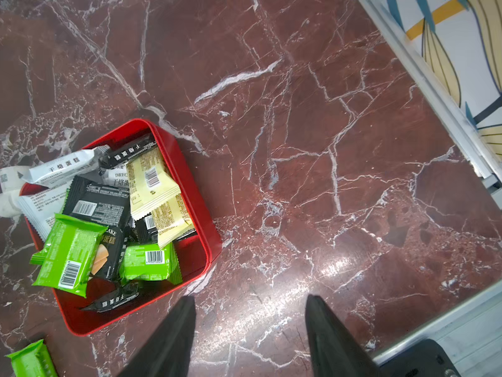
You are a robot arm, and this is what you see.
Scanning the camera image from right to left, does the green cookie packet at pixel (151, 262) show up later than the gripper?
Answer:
Yes.
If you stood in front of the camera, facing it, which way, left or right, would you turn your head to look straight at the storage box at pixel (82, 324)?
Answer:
Right.
